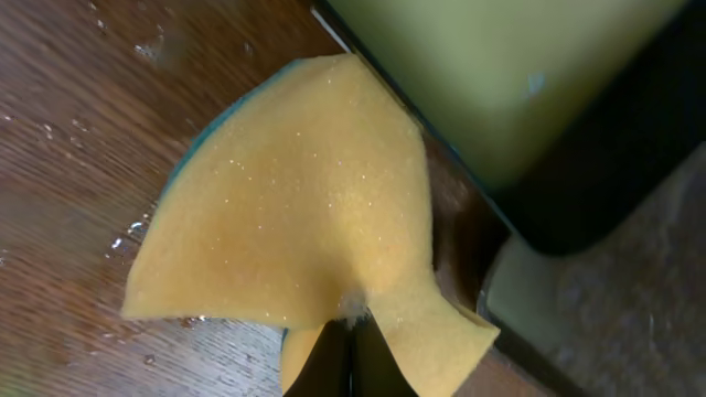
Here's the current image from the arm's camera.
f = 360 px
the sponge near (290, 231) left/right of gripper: Left.
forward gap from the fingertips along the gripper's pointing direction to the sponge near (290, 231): 28mm.
